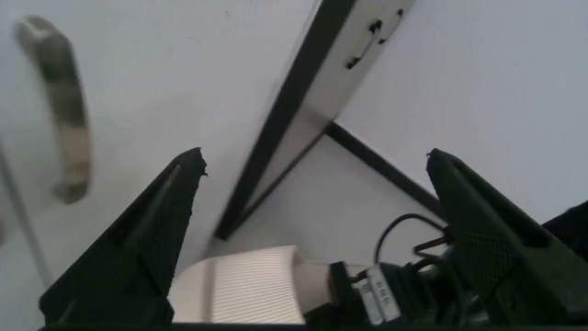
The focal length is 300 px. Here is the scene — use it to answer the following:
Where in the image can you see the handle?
(60,110)

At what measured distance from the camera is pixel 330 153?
1146 mm

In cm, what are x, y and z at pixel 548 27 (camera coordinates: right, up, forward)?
(63.3, 35.0, 71.8)

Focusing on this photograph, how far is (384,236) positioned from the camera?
0.992 meters

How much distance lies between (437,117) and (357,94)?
0.265 m

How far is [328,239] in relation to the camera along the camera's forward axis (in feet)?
2.978

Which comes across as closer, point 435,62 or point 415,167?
point 435,62

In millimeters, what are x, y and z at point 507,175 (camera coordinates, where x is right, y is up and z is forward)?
(693, -18, 937)

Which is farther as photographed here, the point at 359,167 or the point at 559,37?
the point at 359,167

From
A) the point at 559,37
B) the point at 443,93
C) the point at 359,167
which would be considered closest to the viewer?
the point at 559,37

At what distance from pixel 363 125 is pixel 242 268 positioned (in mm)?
887

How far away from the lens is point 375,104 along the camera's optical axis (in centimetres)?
99.9

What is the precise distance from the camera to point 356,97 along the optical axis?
1015mm

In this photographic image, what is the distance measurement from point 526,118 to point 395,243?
0.532 m

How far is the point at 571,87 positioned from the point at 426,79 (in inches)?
13.51

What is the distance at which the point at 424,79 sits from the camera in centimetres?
89.4

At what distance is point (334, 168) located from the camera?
3.623ft

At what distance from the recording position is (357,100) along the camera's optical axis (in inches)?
40.07
